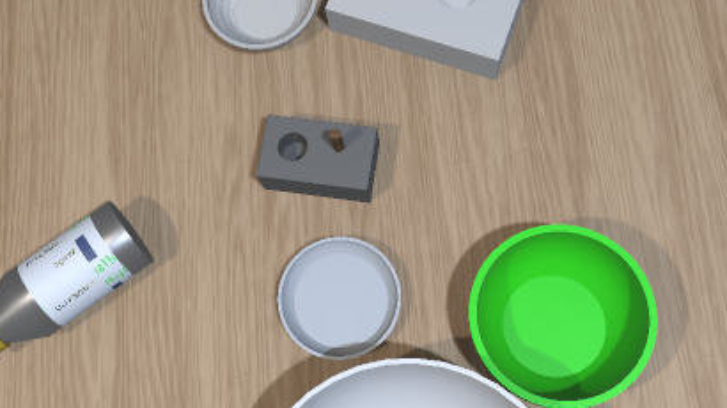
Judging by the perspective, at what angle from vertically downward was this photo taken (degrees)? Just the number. 16
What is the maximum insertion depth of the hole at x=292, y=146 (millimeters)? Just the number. 20
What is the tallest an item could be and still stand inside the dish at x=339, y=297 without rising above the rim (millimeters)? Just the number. 11
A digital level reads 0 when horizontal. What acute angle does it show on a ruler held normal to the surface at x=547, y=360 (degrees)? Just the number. 90
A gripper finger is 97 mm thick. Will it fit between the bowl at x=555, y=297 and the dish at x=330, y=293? no
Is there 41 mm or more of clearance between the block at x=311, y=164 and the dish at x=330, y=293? no
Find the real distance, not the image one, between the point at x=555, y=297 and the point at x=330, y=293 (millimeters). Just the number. 146
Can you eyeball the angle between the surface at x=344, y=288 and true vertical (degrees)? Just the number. 90
